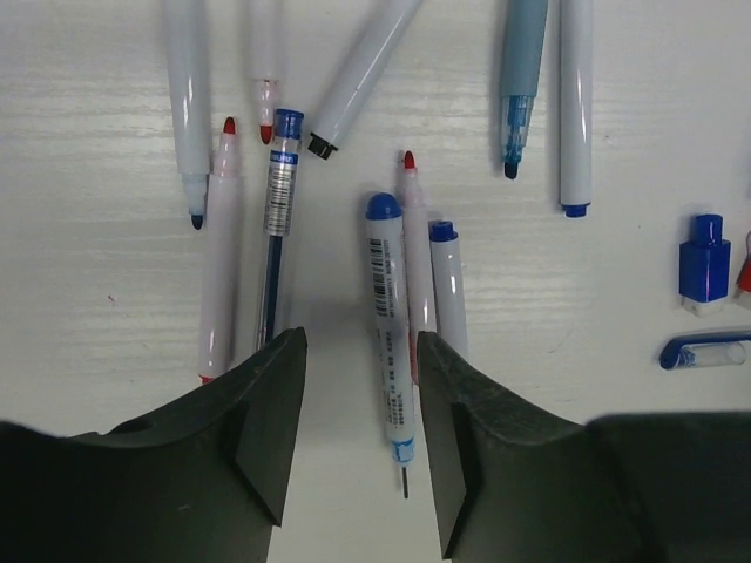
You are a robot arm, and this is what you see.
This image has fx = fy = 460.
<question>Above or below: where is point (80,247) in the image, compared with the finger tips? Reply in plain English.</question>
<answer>In the image, point (80,247) is above the finger tips.</answer>
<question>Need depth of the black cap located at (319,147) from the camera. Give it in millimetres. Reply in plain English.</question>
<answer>I'd say 138 millimeters.</answer>
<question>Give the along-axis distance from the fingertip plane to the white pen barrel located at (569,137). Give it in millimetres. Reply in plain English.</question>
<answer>The white pen barrel located at (569,137) is 52 millimeters ahead.</answer>
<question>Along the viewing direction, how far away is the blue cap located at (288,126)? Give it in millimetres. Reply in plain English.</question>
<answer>Looks like 133 millimeters.</answer>
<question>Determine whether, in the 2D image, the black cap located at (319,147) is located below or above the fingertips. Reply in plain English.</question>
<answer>In the 2D image, the black cap located at (319,147) is above the fingertips.</answer>
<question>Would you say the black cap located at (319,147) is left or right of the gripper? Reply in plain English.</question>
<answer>I'm going with left.</answer>
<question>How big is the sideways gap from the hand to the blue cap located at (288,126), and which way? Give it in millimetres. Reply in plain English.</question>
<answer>20 millimeters to the left, roughly.</answer>
